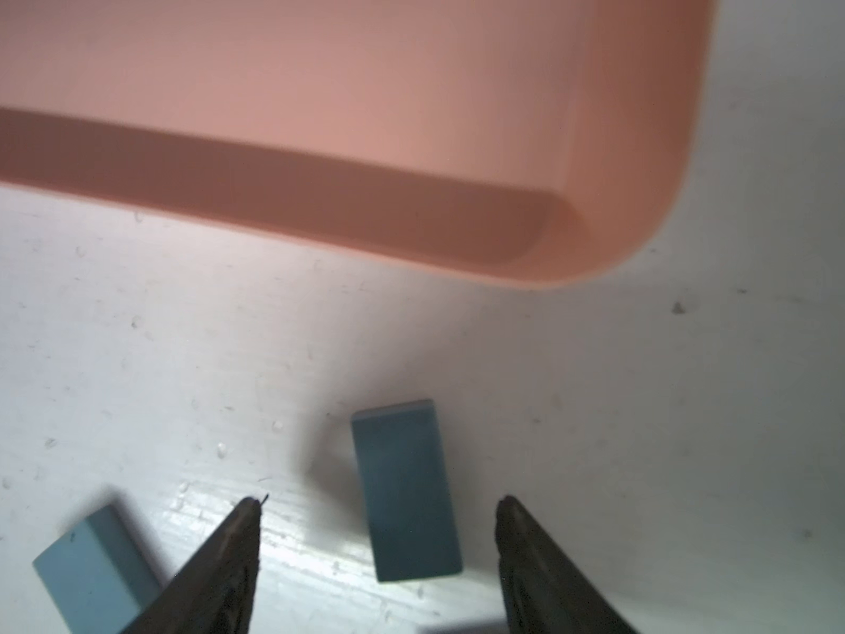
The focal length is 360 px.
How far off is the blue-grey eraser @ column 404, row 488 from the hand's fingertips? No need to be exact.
1cm.
